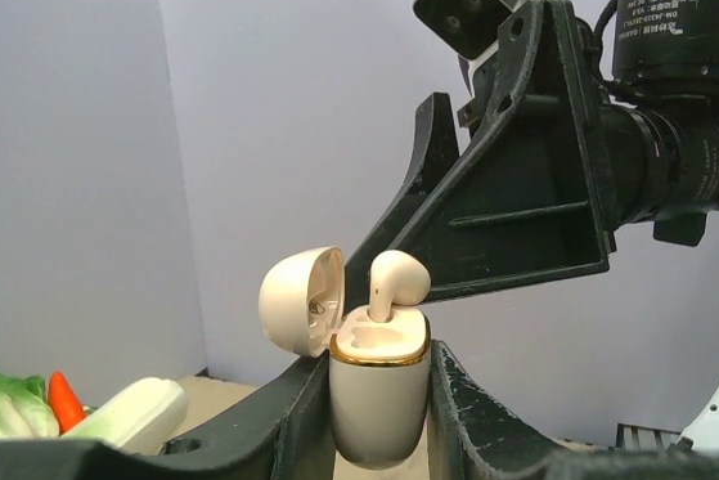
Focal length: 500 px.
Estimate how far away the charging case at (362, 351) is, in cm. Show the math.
Physical size ≈ 5.0 cm
Edges: (301, 253), (418, 442)
Size in the image = sqrt((418 - 301)^2 + (442 - 253)^2) = 222 px
Depth = focal length * physical size / size in the image = 500 * 5.0 / 222 = 11.3 cm
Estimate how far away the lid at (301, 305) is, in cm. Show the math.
Physical size ≈ 2.2 cm
Edges: (301, 252), (301, 354)
Size in the image = 354 - 252 = 102 px
Depth = focal length * physical size / size in the image = 500 * 2.2 / 102 = 10.8 cm
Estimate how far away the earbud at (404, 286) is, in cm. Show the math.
Physical size ≈ 1.6 cm
Edges: (370, 285), (428, 288)
Size in the image = sqrt((428 - 370)^2 + (288 - 285)^2) = 58 px
Depth = focal length * physical size / size in the image = 500 * 1.6 / 58 = 13.8 cm
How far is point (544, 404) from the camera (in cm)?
74.5
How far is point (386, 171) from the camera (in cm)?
73.7
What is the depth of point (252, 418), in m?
0.087
